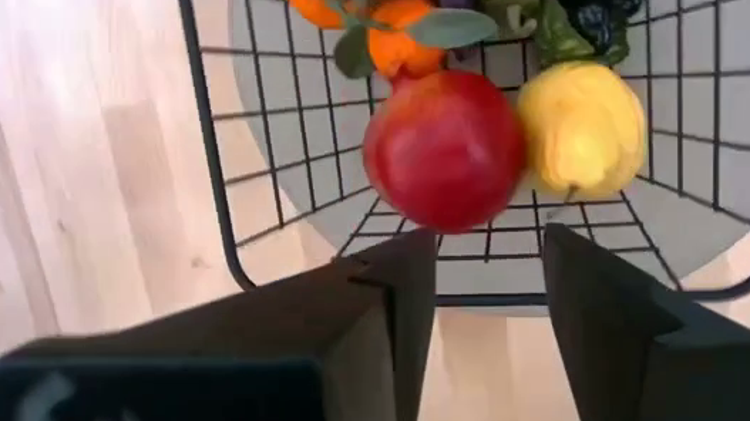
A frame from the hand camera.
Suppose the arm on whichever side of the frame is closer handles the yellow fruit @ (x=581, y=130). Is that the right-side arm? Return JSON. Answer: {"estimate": "yes"}
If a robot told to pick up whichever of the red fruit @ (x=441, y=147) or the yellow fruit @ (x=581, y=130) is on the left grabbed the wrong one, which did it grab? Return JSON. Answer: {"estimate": "the yellow fruit"}
